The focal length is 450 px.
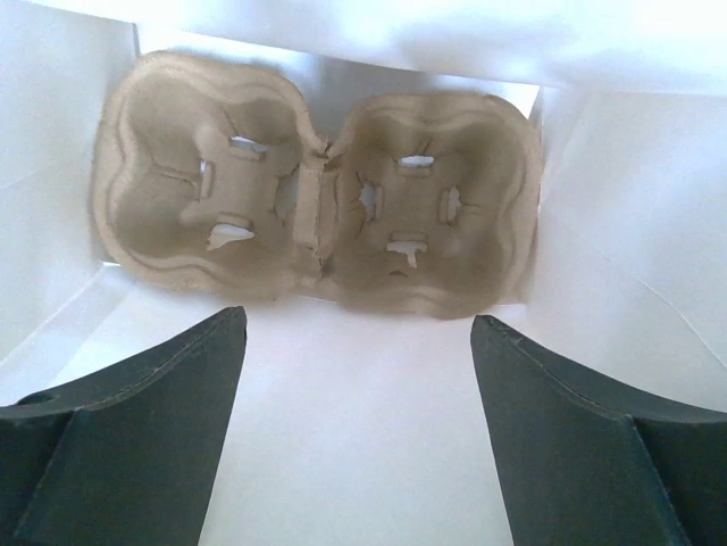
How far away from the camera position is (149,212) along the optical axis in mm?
254

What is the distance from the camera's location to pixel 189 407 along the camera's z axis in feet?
0.339

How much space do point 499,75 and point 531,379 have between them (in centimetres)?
18.6

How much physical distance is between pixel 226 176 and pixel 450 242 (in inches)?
5.25

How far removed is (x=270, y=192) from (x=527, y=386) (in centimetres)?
19.3

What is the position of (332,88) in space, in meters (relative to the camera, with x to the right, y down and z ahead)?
(-0.017, -0.097, 0.233)

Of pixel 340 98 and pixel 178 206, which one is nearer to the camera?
pixel 340 98

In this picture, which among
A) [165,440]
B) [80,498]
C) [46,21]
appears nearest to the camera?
[80,498]

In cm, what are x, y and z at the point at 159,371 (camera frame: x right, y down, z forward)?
(-4.2, 2.0, 9.1)

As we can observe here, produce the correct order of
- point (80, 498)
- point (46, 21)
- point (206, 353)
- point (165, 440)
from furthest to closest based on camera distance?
point (46, 21) > point (206, 353) > point (165, 440) > point (80, 498)

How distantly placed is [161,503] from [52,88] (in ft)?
0.771

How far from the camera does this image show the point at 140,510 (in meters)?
0.082

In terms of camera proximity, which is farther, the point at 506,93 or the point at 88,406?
the point at 506,93

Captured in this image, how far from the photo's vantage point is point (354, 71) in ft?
0.753

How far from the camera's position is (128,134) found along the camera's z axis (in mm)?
239

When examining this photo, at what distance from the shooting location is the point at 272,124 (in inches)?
9.44

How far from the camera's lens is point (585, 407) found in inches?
2.93

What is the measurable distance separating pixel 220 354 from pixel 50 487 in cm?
6.6

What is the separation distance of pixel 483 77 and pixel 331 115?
0.270ft

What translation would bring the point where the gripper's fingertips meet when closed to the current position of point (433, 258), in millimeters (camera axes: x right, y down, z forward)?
(42, -26, 109)

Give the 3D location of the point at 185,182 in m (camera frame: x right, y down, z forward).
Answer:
(-0.103, -0.052, 0.254)

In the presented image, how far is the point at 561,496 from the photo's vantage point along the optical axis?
84 mm

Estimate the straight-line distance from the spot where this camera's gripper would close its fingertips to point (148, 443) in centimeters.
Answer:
7.7

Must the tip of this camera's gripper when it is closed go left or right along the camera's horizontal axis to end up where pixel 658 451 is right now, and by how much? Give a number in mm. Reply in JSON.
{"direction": "right", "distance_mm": 40}

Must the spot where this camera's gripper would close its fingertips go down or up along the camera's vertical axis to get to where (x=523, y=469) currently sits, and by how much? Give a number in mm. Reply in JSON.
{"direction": "down", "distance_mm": 28}

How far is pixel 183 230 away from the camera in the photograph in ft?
0.847

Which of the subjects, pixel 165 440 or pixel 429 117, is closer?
pixel 165 440
